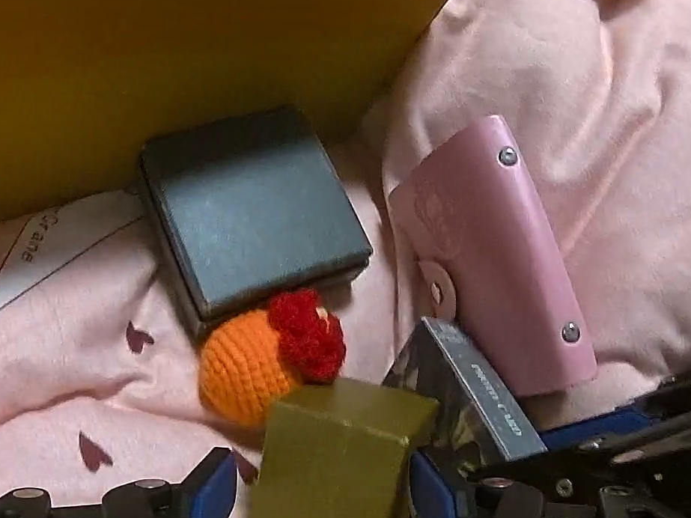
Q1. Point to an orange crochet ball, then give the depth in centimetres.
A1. <261, 363>, 19 cm

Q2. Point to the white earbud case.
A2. Not in this picture.

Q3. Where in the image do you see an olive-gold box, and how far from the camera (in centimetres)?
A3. <336, 490>, 15 cm

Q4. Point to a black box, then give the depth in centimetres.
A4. <250, 213>, 20 cm

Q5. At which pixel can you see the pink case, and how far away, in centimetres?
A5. <497, 258>, 19 cm

